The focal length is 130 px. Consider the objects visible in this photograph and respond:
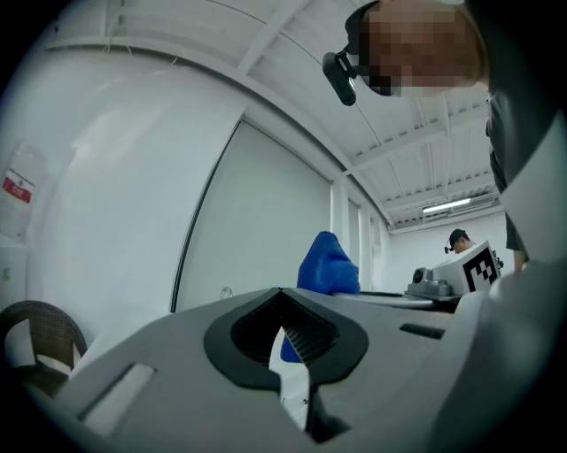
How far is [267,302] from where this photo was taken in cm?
8.6

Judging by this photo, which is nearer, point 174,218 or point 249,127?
point 174,218

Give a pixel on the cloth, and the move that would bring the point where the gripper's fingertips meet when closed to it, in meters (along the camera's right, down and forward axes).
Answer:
(328,263), offset (0.040, -0.011, 0.026)

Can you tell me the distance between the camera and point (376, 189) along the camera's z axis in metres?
2.432

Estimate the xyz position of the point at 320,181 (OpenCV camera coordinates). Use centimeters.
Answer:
(53.0, -61.8, 185.7)

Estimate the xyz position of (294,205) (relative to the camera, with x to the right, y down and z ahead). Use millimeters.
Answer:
(115, -198, 1411)

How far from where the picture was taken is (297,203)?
1442 mm

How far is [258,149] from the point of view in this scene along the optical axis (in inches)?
49.14

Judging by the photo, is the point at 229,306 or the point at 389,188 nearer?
the point at 229,306

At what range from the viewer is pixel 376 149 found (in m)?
1.528

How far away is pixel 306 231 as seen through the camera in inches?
56.76

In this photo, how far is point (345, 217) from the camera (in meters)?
1.798

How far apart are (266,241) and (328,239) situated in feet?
3.213

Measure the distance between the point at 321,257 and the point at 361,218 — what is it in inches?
114.31

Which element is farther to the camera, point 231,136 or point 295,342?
point 231,136

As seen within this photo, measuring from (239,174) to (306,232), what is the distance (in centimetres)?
88.3

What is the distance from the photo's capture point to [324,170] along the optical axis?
187.0cm

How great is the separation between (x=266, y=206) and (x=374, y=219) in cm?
313.0
